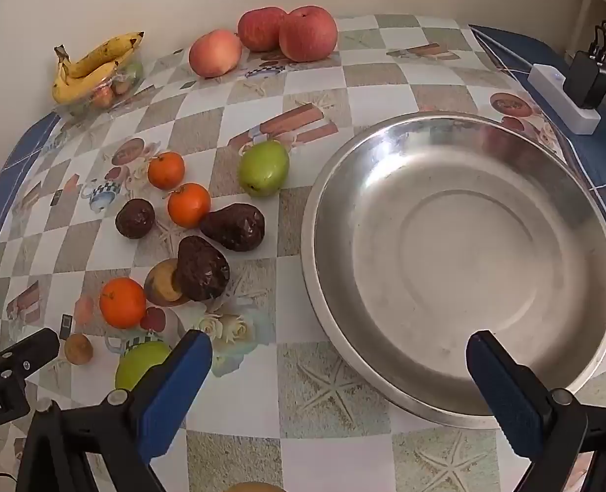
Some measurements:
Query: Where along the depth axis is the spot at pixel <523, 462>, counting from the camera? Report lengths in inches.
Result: 4.4 inches
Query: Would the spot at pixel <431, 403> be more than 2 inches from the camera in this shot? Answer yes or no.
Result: yes
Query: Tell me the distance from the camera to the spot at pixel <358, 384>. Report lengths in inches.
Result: 6.3 inches
